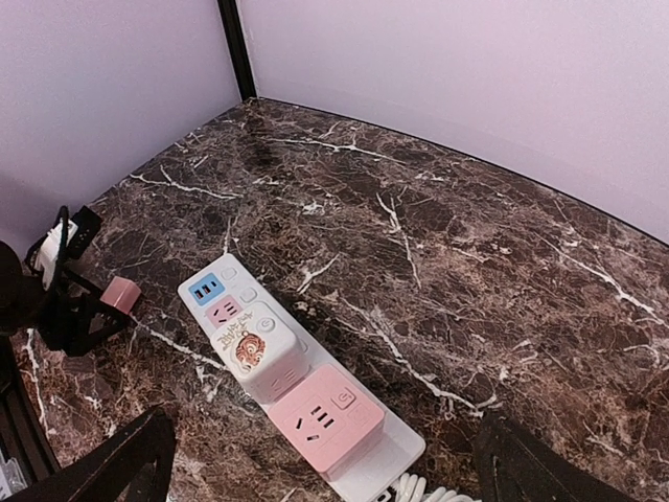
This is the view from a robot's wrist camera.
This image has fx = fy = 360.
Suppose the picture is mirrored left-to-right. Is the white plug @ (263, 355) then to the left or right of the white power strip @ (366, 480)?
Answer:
right
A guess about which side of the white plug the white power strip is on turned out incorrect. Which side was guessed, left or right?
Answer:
left
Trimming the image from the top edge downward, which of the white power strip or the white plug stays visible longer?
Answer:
the white power strip
